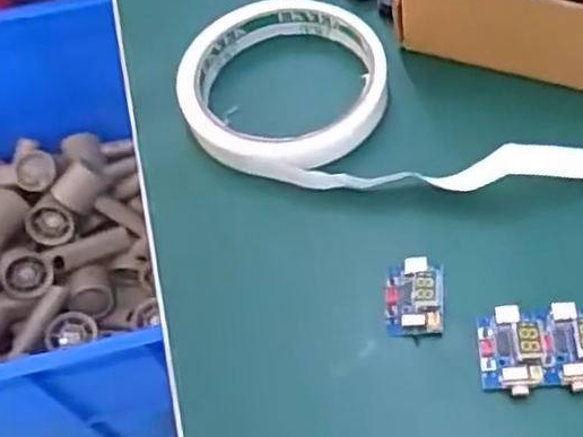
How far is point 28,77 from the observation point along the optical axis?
3.382 feet

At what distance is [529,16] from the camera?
0.993 ft

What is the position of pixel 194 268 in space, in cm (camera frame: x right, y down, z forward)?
(-3.7, 2.0, 32.1)

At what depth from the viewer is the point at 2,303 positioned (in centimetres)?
101.8

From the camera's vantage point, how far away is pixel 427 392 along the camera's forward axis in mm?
271

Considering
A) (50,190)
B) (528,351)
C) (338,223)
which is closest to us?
(528,351)

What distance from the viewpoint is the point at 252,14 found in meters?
0.365

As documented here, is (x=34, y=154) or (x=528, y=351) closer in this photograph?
(x=528, y=351)

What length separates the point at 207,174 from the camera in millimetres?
347

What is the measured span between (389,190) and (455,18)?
83mm

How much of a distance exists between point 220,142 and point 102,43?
2.328ft

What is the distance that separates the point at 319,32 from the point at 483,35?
3.31 inches

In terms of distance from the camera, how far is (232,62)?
1.250 ft

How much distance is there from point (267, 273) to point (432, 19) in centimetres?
13.5

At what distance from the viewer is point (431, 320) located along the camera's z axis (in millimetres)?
279

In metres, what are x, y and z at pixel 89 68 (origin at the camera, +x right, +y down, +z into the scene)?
(-0.246, -0.192, 1.019)

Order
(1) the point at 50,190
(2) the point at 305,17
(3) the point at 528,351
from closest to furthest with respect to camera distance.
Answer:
(3) the point at 528,351, (2) the point at 305,17, (1) the point at 50,190

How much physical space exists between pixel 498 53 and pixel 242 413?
191mm

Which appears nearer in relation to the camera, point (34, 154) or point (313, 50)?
point (313, 50)

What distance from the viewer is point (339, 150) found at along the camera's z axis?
0.325 m

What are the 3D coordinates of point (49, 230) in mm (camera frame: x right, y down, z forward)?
(-297, 15, 1041)
